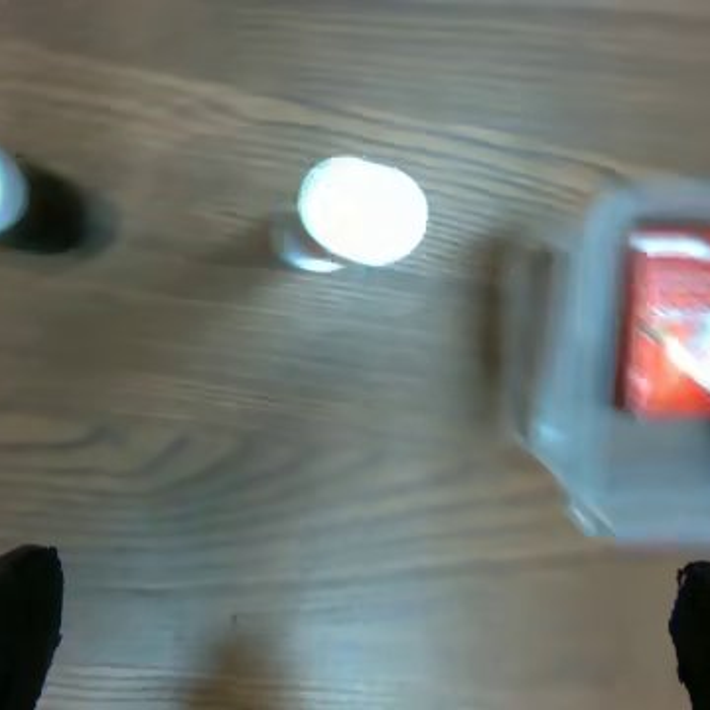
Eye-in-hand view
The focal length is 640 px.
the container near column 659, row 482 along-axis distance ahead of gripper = 214 millimeters
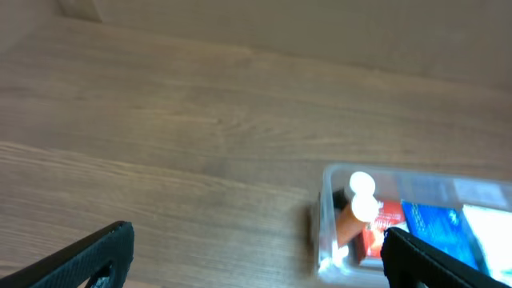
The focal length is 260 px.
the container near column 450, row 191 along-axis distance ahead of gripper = 219 millimeters
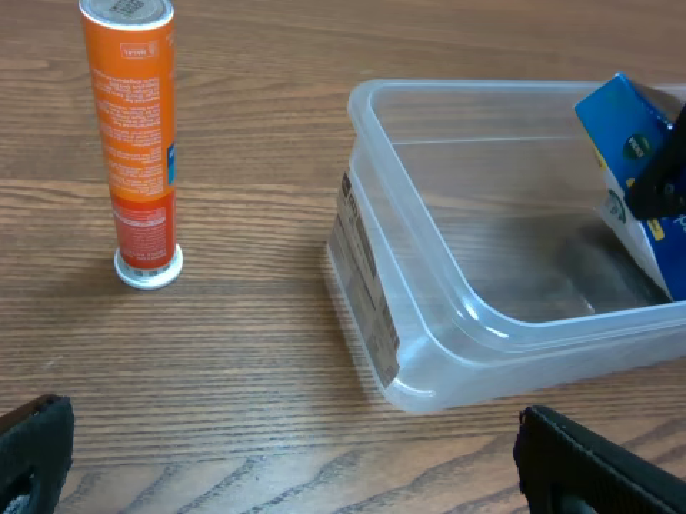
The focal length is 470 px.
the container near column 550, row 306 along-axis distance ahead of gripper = 166 millimeters
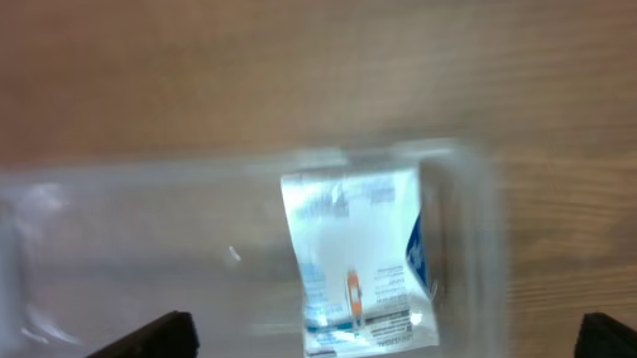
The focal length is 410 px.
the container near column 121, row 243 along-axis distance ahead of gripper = 150 millimeters
